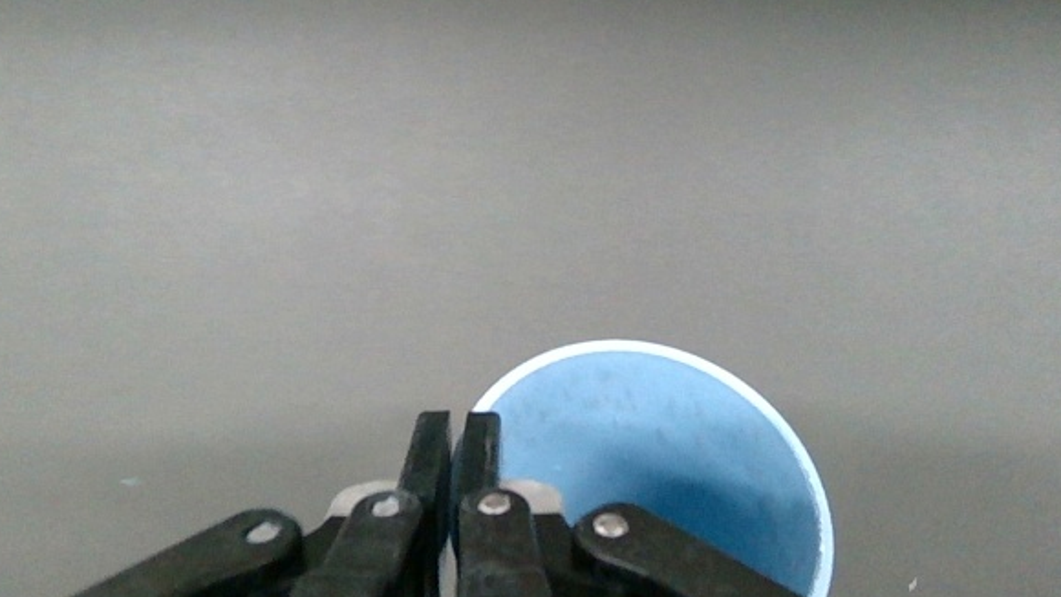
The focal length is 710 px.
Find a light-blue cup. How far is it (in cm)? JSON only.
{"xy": [611, 420], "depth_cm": 20.8}
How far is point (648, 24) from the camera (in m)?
0.402
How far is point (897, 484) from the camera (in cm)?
35.8
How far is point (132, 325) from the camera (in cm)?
42.1
